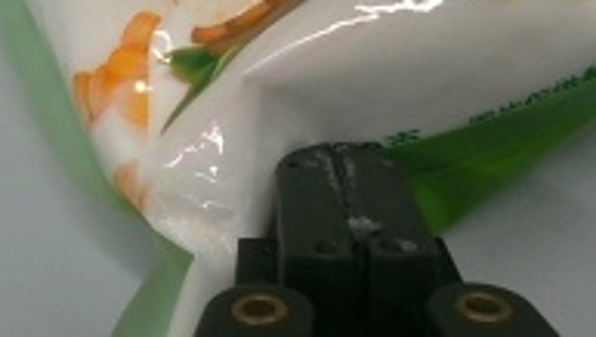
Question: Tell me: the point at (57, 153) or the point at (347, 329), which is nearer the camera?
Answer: point at (347, 329)

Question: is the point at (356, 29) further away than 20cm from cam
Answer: No.

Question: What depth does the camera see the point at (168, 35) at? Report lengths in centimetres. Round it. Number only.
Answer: 11

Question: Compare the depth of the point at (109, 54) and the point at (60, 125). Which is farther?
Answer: point at (60, 125)

